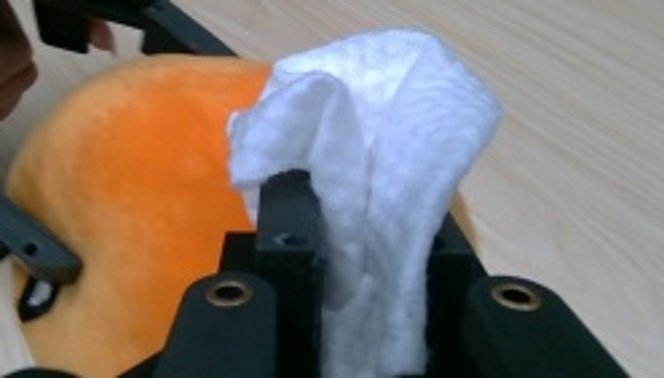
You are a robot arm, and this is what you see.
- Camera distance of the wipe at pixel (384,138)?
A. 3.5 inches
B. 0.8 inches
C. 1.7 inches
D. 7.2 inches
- A
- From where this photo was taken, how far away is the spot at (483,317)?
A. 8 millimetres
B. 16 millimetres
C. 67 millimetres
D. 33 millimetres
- C
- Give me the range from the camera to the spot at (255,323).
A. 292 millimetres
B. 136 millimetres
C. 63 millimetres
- C
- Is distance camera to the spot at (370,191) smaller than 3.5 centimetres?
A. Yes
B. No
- B
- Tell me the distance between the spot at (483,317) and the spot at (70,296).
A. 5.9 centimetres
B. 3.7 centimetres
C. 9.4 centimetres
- C
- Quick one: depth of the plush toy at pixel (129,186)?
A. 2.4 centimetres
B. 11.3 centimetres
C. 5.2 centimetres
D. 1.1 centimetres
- B
